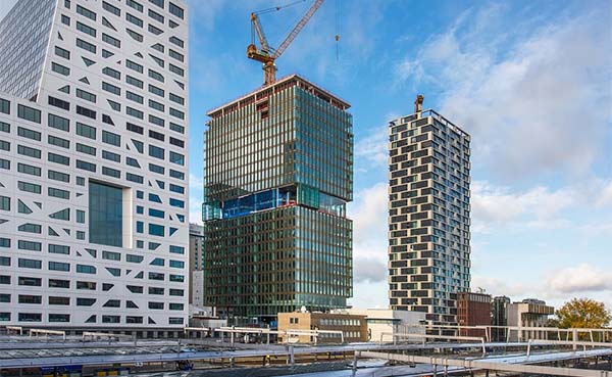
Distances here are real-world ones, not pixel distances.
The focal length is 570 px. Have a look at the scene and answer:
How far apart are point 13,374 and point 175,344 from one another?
16.4m

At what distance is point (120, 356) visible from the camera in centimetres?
4644

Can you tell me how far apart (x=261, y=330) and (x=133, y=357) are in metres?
27.7

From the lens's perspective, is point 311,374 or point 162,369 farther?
point 162,369

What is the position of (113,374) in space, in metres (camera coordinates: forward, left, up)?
(54.25, 18.22, -17.59)

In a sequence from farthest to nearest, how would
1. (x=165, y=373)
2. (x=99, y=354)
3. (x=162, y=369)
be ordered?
(x=162, y=369) → (x=99, y=354) → (x=165, y=373)

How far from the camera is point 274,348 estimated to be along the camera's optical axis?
5809 centimetres

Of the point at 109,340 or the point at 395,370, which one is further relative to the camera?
the point at 109,340

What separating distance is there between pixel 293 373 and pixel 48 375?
26.0 meters

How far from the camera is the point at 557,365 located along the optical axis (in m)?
69.9

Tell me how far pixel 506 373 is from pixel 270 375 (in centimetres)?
2649

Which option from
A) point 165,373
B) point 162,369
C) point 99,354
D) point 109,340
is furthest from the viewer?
point 109,340

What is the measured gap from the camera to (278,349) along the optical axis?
57.0 meters

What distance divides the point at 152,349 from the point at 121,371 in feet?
11.7

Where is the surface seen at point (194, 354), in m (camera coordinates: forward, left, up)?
(50.28, 9.81, -14.51)

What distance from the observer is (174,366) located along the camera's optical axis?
65000 mm

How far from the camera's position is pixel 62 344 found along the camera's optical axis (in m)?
63.3

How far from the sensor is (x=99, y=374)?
54.2m

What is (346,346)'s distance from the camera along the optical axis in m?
64.9

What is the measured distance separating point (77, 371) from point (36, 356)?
1270cm

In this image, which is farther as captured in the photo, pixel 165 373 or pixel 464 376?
pixel 464 376

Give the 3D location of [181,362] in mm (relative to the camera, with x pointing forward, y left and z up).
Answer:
(58156, 12694, -17616)

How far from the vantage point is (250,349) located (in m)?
59.1
